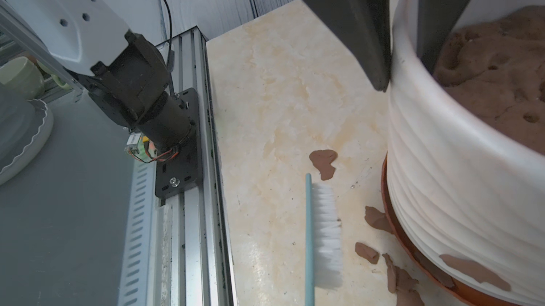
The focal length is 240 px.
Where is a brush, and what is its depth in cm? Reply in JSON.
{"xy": [323, 224], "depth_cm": 11.6}
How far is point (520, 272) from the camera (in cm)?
11.9
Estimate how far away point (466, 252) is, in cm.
13.5
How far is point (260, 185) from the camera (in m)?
0.315
